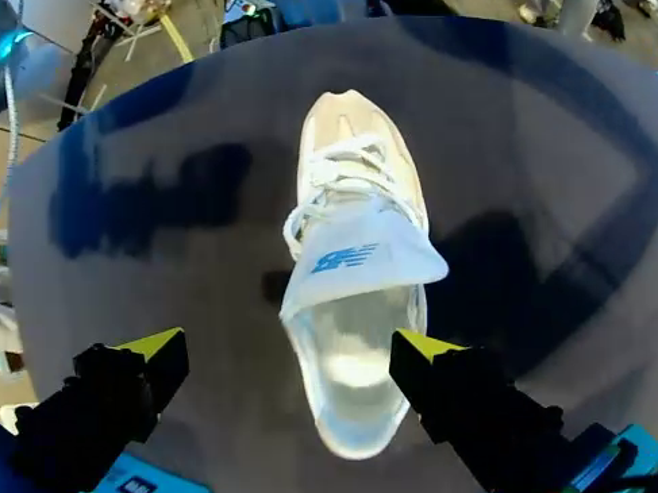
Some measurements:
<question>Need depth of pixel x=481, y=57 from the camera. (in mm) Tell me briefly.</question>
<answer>240mm from the camera.</answer>
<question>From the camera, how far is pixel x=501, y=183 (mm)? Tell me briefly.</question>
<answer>I'd estimate 244mm.</answer>
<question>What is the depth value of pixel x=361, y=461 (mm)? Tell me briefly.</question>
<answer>I'd estimate 269mm.</answer>
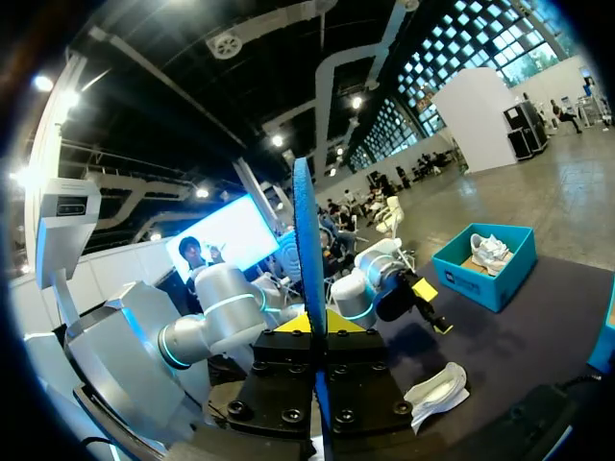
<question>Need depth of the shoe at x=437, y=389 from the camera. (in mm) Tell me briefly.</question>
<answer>323mm from the camera.</answer>
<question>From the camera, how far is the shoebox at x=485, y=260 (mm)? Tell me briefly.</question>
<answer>I'd estimate 600mm.</answer>
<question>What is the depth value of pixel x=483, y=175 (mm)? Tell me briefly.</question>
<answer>I'd estimate 4058mm.</answer>
